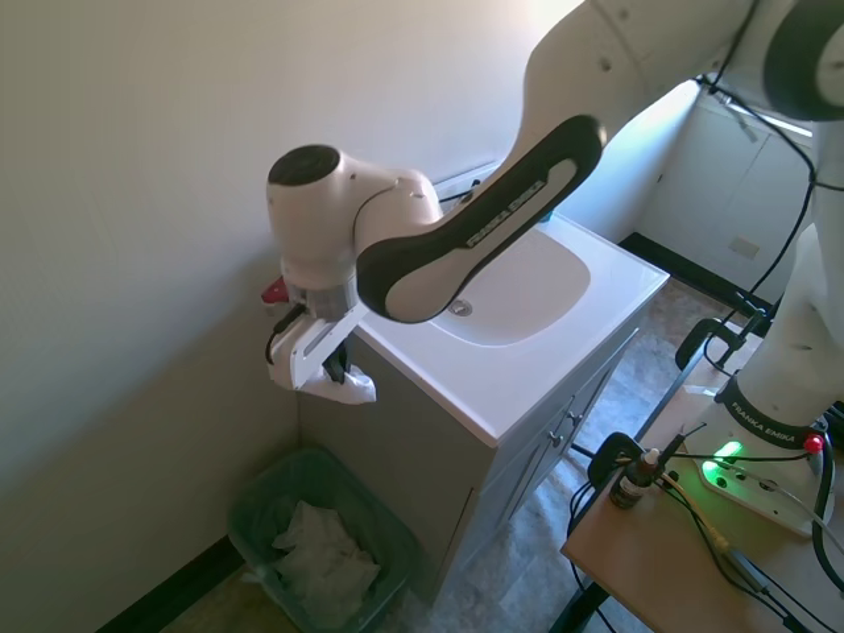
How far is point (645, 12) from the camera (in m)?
0.417
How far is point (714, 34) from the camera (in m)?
0.427
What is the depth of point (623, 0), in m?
0.424
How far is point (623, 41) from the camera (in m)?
0.424
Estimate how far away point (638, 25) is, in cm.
41.9
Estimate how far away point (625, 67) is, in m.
0.430
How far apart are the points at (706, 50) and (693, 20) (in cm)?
3.4
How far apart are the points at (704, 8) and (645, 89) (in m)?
0.068
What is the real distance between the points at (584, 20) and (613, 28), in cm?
2.8
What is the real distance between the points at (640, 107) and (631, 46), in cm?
5.5
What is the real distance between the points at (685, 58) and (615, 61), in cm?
5.9
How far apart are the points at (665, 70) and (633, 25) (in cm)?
4.6
